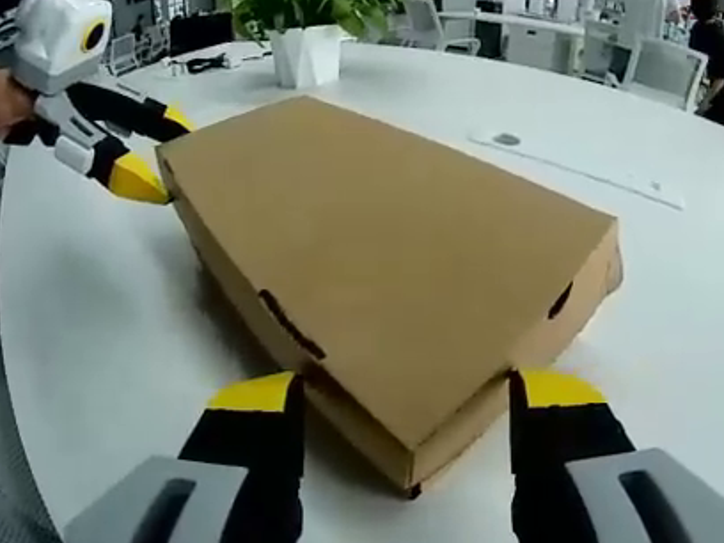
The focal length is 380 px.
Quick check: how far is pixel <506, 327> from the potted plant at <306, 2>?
0.682 meters
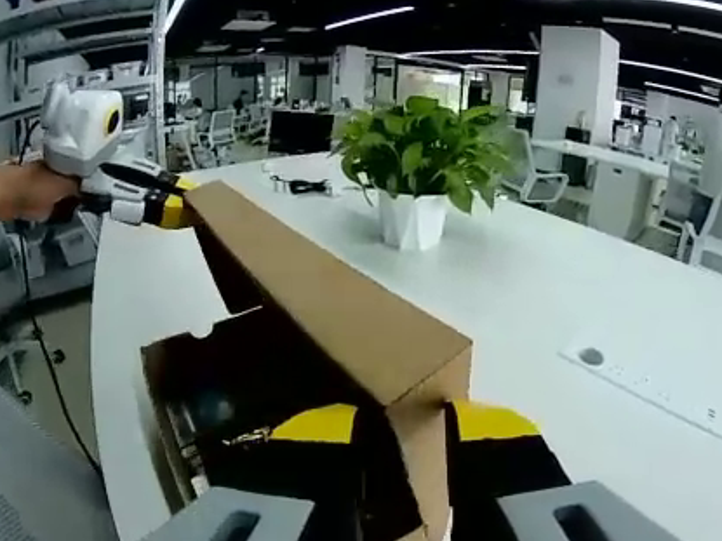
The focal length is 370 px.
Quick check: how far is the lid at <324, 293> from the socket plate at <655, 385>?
0.491 meters
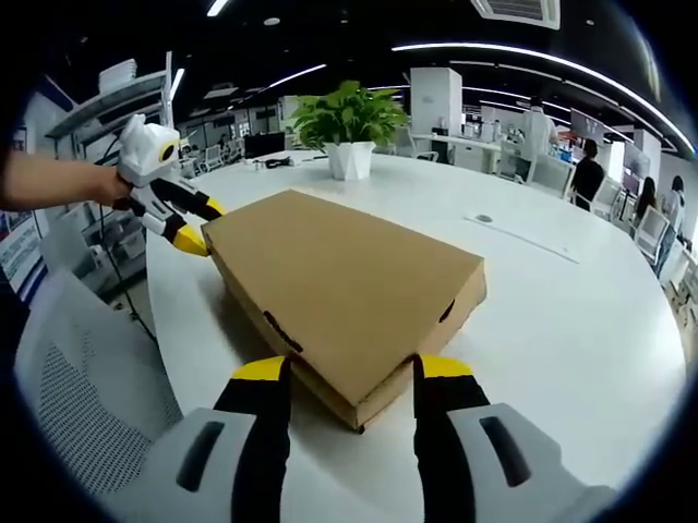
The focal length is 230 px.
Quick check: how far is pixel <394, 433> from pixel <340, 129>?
0.702 meters
